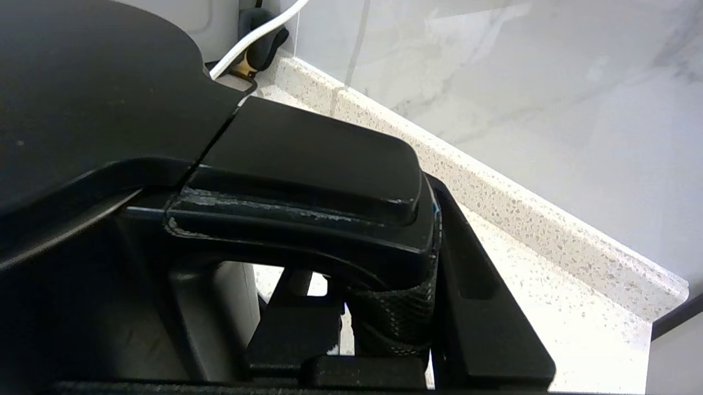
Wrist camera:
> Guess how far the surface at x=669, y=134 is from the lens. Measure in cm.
26.5 cm
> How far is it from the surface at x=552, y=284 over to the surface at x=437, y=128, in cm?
19.5 cm
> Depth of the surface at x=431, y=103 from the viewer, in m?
0.388 m
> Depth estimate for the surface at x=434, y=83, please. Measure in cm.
37.6 cm
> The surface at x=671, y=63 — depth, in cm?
24.7 cm
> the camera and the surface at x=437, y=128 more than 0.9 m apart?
No
